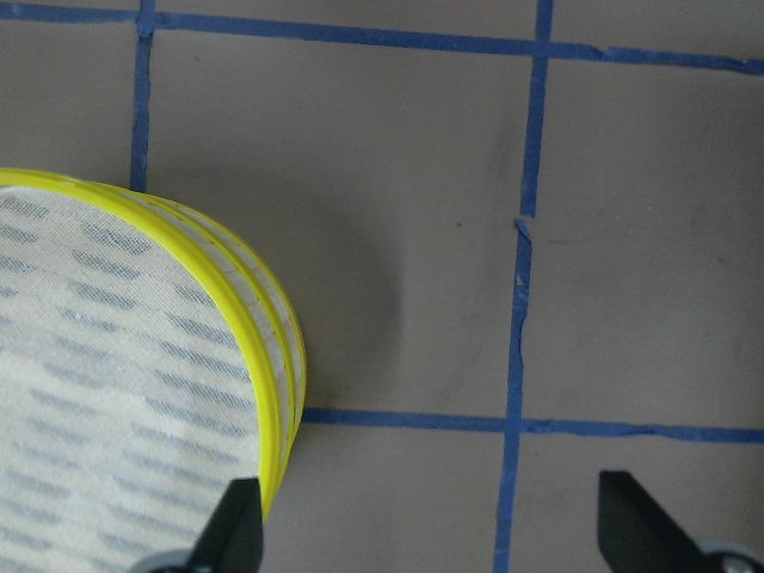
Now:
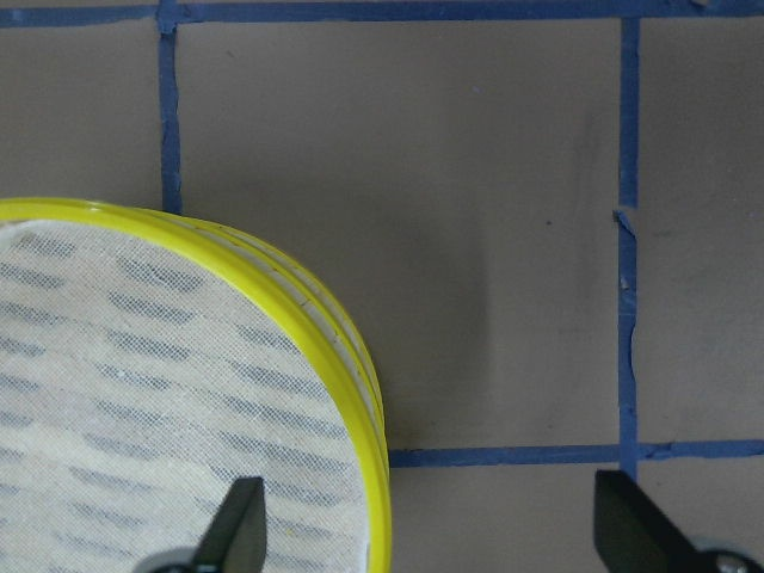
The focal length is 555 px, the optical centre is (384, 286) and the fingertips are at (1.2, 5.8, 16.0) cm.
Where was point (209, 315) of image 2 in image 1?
[153, 274]
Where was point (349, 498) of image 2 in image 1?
[255, 431]
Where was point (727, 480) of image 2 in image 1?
[597, 456]
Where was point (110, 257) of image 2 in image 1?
[75, 221]
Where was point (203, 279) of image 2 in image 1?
[150, 245]
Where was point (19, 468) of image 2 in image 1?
out of view
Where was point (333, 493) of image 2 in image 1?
[243, 427]
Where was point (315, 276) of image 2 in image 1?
[256, 253]
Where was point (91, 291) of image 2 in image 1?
[58, 248]
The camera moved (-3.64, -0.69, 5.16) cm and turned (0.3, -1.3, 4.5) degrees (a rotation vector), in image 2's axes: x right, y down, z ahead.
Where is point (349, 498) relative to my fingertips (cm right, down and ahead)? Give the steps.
Same point in image 1: (255, 431)
Lens distortion: small
Corrected for the turn = (255, 431) rotated by (-0.3, 1.3, -4.5) degrees = (280, 443)
Shift in x = 280 - 349 = -69 px
Pixels from centre = 280 - 384 = -104 px
Depth = (focal length × move right - pixels from centre × move ahead) / shift = (555 × (-3.64) - (-104) × 5.16) / (-69) = (-2020.2 - (-536.64)) / (-69) = -1483.56 / (-69) = 21.5 cm
Right of the camera = (x - centre x) × depth / focal length = (349 - 384) × 21.5 / 555 = -1.4 cm
Down from the camera = (y - centre y) × depth / focal length = (498 - 286) × 21.5 / 555 = 8.2 cm
From the fingertips = (right, down, depth) - fingertips = (-1.4, 8.2, 21.5) - (1.2, 5.8, 16.0) = (-2.6, 2.4, 5.5) cm
Is that point where the fingertips would close? no
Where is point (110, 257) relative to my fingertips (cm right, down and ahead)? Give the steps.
Same point in image 1: (75, 221)
Lens distortion: small
Corrected for the turn = (75, 221) rotated by (-0.3, 1.3, -4.5) degrees = (87, 248)
Shift in x = 87 - 110 = -23 px
Pixels from centre = 87 - 384 = -297 px
Depth = (focal length × move right - pixels from centre × move ahead) / shift = (555 × (-3.64) - (-297) × 5.16) / (-23) = (-2020.2 - (-1532.52)) / (-23) = -487.68 / (-23) = 21.2 cm
Right of the camera = (x - centre x) × depth / focal length = (110 - 384) × 21.2 / 555 = -10.5 cm
Down from the camera = (y - centre y) × depth / focal length = (257 - 286) × 21.2 / 555 = -1.1 cm
From the fingertips = (right, down, depth) - fingertips = (-10.5, -1.1, 21.2) - (1.2, 5.8, 16.0) = (-11.7, -6.9, 5.2) cm
Is that point where the fingertips would close? no
